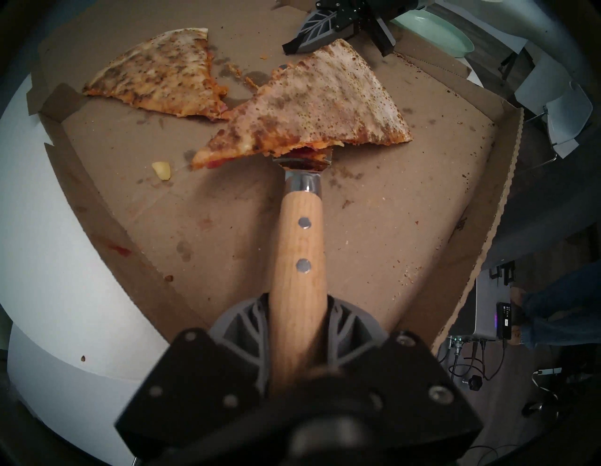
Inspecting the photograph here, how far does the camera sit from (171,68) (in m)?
0.226

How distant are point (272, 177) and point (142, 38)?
0.342 metres

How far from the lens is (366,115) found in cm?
18.1

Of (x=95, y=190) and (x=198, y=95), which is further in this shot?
(x=198, y=95)

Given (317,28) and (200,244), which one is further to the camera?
(317,28)

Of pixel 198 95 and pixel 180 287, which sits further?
pixel 198 95

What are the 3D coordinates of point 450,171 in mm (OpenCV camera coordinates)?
(158, -63, 222)

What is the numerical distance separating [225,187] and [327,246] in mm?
98

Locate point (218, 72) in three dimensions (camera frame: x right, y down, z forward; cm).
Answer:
(-9.4, -18.7, 24.6)

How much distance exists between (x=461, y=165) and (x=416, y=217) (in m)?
0.097

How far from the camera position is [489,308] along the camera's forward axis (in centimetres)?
58.0

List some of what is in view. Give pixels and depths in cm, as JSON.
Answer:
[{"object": "pizza slice", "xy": [319, 107], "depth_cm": 15.8}, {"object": "mint-green plate", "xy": [451, 39], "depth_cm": 36.3}, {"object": "wooden-handled server", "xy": [299, 260], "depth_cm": 11.2}]

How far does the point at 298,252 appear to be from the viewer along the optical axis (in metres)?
0.115

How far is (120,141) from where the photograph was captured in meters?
0.198

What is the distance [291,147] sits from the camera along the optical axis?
14.9cm

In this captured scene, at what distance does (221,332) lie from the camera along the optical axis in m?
0.083

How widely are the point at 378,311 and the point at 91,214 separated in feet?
0.731

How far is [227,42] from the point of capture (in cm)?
27.4
